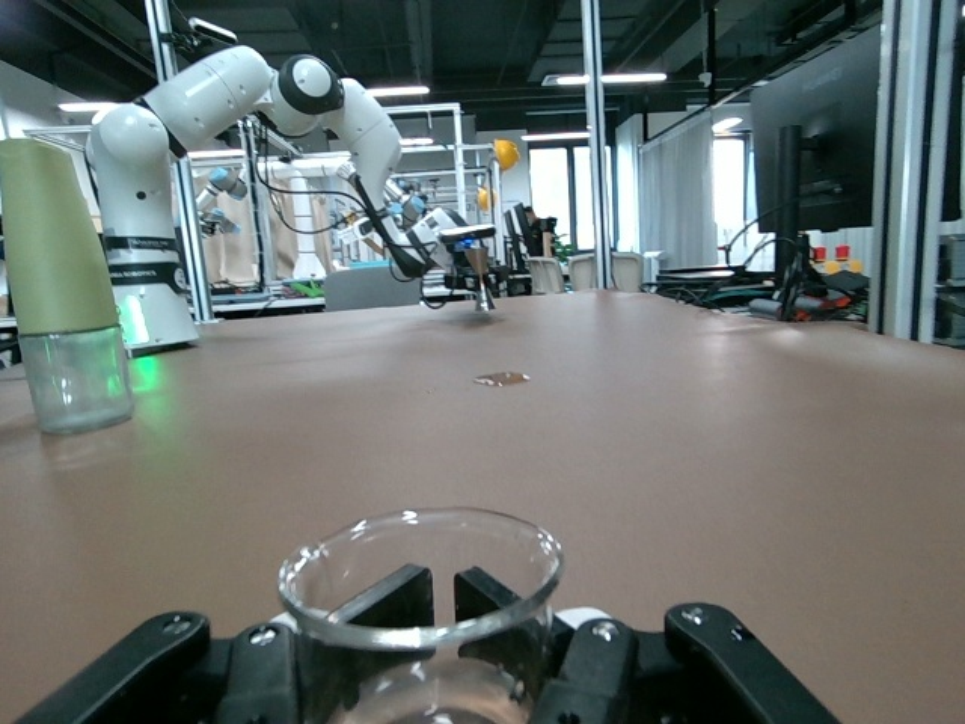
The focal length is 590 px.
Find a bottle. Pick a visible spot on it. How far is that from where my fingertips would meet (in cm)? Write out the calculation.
Where the fingertips would meet: pixel (447, 576), depth: about 16.4 cm
Bottle: pixel (58, 278), depth: about 46.8 cm
Ahead = object depth - fingertip depth = 46.8 - 16.4 = 30.4 cm
Right of the fingertips: about -33.6 cm
Down from the fingertips: about -12.9 cm
Total distance = sqrt(ahead^2 + right^2 + down^2) = sqrt(30.4^2 + (-33.6)^2 + (-12.9)^2) = 47.1 cm
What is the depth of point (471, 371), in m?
0.636
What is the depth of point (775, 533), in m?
0.239
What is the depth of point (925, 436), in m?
0.337
